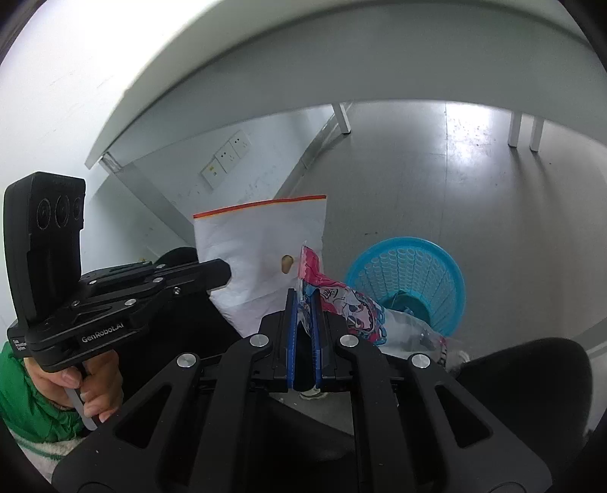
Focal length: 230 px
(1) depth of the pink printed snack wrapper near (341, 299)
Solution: 138 mm
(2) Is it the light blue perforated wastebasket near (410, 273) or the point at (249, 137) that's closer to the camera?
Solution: The light blue perforated wastebasket near (410, 273)
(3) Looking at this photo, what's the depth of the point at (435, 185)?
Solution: 835 mm
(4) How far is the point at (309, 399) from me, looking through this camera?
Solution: 564 mm
